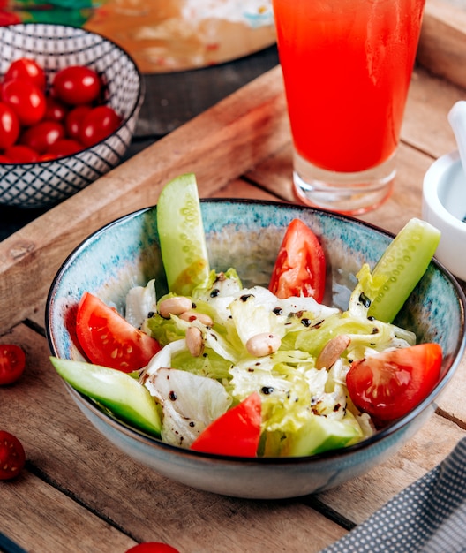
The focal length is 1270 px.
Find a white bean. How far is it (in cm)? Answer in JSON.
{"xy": [332, 351], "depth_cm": 53.0}
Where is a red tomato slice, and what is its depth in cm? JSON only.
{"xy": [394, 380], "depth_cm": 51.0}
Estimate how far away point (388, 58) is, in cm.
63.1
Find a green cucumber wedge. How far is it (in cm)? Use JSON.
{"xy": [182, 235], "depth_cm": 59.0}
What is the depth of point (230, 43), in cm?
88.8
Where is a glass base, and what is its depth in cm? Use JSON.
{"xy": [343, 186], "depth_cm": 68.2}
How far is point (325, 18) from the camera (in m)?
0.61
